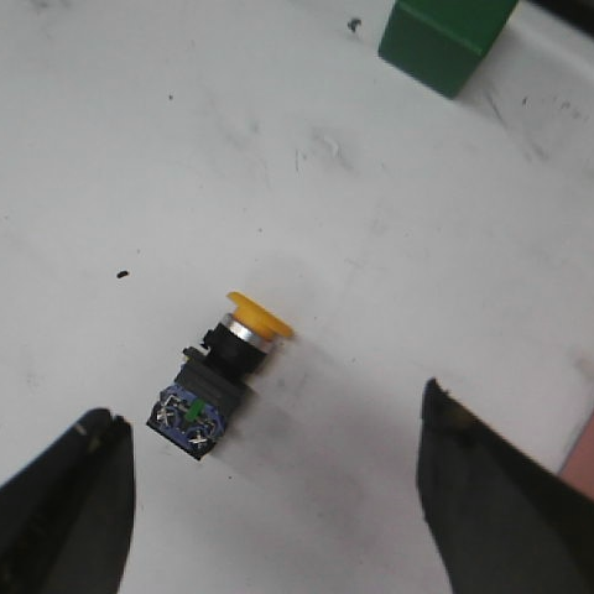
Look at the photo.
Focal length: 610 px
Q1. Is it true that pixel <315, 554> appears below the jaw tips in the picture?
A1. Yes.

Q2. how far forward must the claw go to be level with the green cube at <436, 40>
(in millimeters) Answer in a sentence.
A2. Depth-wise, along the approach, the green cube at <436, 40> lies in front of the fingers by 216mm.

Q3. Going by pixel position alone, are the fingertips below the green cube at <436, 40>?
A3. Yes.

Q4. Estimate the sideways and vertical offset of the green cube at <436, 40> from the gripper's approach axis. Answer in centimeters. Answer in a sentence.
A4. To center the green cube at <436, 40> on the tool axis, the gripper moves 7.9cm to the right and 7.6cm up.

